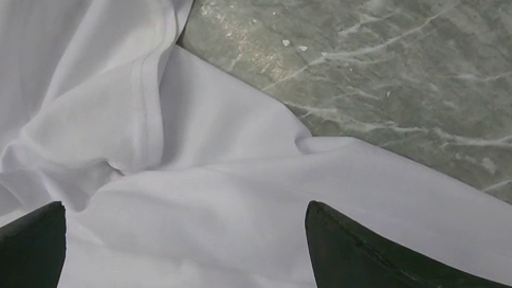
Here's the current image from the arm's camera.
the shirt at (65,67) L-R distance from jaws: Left by 82 millimetres.
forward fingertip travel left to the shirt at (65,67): 133 millimetres.
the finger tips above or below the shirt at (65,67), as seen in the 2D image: Below.
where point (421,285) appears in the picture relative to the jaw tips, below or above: Below.
